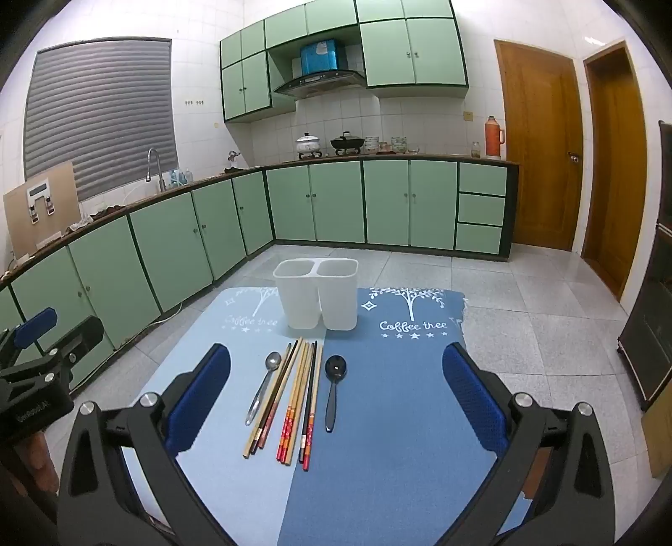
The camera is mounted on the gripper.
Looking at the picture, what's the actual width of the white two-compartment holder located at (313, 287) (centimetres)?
My estimate is 14.3 cm.
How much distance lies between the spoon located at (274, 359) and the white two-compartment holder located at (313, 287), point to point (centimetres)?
The distance is about 14.7 cm.
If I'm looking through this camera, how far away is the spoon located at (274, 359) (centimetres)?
Depth: 42.6 cm.
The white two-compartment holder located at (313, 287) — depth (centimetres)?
Looks like 45.6 cm.
